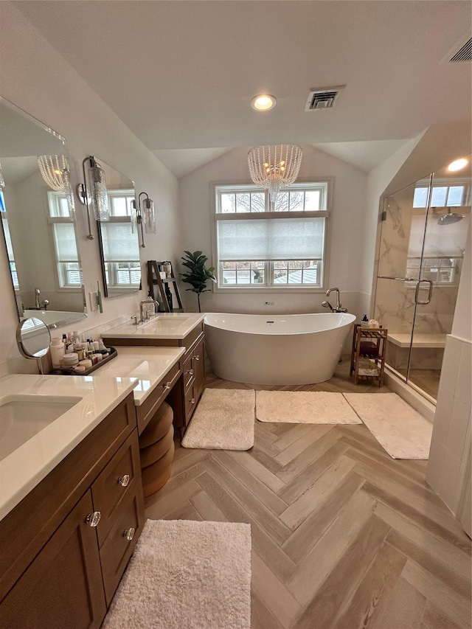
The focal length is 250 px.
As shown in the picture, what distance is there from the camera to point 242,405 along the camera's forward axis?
247 cm

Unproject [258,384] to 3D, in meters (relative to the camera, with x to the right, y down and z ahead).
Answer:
(0.26, 0.82, 2.95)

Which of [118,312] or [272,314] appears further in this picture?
[272,314]

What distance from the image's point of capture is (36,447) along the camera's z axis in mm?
666

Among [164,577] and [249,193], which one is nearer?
[164,577]

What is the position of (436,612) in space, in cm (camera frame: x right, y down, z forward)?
(82, 122, 103)

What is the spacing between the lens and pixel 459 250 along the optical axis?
2.69m

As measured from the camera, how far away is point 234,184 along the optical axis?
3746mm

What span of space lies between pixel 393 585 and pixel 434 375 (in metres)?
2.18

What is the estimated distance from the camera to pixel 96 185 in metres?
1.69

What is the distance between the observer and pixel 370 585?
44.0 inches

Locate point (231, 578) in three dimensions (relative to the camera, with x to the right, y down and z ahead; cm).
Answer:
(-2, 118, 113)

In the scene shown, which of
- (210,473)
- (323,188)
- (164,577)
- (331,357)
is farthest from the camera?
(323,188)

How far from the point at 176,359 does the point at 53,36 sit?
1.82 meters

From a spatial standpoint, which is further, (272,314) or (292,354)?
(272,314)

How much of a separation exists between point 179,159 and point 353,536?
392 centimetres

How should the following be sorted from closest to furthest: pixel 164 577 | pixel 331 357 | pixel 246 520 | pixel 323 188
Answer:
pixel 164 577 < pixel 246 520 < pixel 331 357 < pixel 323 188

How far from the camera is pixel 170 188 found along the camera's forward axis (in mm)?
3428

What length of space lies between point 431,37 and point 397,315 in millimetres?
2704

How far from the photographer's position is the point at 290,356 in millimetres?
2820

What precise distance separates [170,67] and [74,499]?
211 centimetres

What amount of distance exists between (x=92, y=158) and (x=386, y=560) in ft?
9.24

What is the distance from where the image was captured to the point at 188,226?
3.87 meters
